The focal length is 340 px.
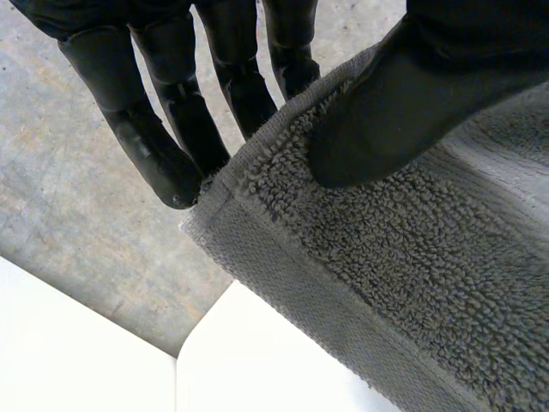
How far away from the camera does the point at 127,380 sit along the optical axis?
0.49 m

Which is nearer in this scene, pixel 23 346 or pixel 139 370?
pixel 23 346

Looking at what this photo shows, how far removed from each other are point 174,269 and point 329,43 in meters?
0.49

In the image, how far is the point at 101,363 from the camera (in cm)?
48.5

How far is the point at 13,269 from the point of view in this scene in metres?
0.51

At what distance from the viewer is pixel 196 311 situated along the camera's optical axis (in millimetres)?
629

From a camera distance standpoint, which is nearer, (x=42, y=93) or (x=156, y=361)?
(x=42, y=93)

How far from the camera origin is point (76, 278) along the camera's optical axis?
0.56 m

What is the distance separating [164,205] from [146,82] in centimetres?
20.0

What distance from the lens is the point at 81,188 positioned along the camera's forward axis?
0.54m

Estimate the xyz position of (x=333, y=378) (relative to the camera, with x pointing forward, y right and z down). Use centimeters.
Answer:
(31.2, 5.4, 15.8)

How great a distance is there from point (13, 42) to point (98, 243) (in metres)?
0.31

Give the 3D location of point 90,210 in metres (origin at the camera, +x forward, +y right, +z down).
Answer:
(0.545, -0.301, 0.003)

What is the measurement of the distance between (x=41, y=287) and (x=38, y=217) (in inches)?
4.29

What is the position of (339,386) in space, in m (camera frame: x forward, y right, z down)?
(0.302, 0.058, 0.160)

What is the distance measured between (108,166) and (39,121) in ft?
0.37

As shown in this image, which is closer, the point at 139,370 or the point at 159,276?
the point at 139,370

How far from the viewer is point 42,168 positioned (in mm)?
514

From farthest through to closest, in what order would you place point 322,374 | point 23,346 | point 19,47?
point 19,47 → point 23,346 → point 322,374

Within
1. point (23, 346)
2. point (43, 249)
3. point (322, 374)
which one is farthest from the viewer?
point (43, 249)

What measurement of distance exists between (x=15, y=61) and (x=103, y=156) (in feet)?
0.56

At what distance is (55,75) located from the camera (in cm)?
49.5

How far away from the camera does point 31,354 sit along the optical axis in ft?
1.38
